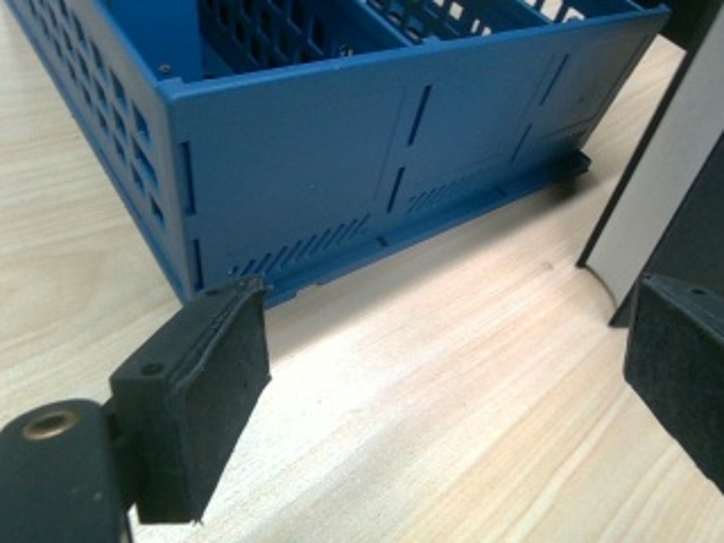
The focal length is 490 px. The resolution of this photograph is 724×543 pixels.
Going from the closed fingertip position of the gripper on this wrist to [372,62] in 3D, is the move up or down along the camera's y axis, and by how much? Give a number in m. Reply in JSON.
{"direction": "up", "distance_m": 0.067}

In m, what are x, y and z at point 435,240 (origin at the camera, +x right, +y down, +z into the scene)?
(0.036, -0.015, 0.235)

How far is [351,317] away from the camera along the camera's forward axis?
0.200 m

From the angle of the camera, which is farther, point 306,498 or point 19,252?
point 19,252

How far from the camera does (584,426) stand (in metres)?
0.188

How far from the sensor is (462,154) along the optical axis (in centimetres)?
21.1

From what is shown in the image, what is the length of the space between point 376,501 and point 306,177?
0.351ft

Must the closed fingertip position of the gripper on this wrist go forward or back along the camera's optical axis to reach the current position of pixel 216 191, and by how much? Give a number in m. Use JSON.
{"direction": "forward", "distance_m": 0.028}

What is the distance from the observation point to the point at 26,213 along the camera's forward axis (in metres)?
0.200

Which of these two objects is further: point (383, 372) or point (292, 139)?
point (383, 372)

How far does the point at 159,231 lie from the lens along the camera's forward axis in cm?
17.9

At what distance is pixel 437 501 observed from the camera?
162 millimetres

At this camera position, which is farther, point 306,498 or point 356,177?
point 356,177

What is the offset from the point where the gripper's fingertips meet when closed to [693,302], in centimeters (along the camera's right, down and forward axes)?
(3.0, -0.3, -4.4)

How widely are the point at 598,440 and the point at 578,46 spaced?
0.534ft

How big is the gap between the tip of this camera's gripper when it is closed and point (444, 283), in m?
0.110

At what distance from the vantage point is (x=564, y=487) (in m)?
0.172

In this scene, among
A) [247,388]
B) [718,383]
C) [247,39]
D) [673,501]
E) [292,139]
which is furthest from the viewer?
[247,39]

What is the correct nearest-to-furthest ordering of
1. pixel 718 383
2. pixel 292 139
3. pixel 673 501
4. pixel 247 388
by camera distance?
pixel 718 383 < pixel 247 388 < pixel 292 139 < pixel 673 501

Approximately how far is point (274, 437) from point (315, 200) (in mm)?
81

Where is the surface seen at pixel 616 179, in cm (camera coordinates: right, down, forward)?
(16.2, -5.9, 30.1)

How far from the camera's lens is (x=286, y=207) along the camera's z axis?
0.542 feet

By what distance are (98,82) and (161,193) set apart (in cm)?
5.6

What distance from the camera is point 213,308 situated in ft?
0.290

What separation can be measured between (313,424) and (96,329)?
0.082m

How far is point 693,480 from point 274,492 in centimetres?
16.0

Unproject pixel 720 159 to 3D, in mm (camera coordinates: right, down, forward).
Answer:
(133, -42, 172)
